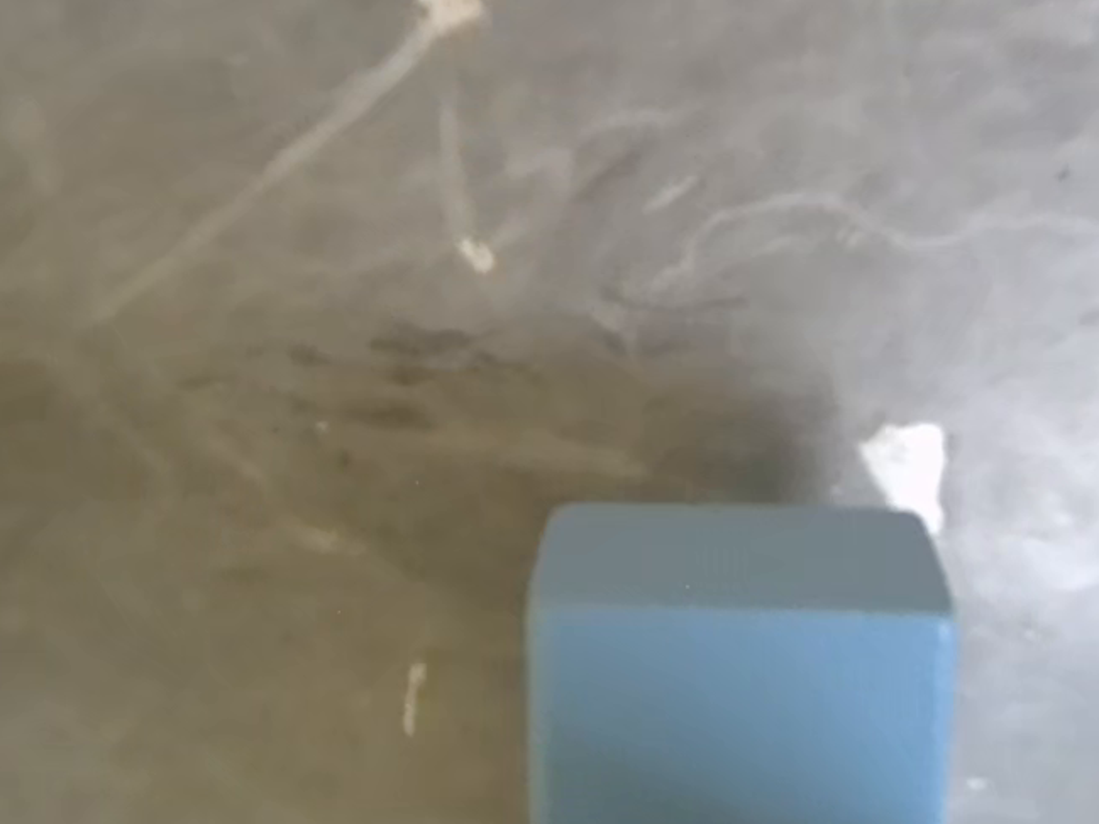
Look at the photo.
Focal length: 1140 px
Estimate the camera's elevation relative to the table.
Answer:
It's 9.0 centimetres up.
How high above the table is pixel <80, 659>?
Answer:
It's 0.0 centimetres up.
